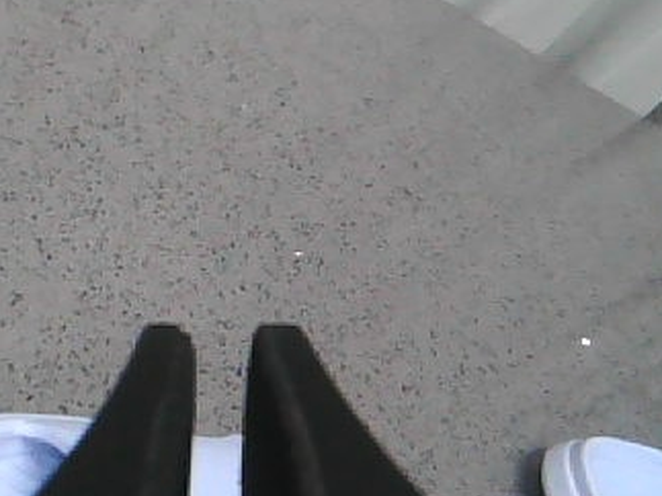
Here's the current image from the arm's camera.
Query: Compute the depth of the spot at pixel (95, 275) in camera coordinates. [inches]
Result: 13.0
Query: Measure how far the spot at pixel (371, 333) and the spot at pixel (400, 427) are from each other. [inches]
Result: 1.6
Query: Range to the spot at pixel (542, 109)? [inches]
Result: 28.0
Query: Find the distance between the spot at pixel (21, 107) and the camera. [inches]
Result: 13.9
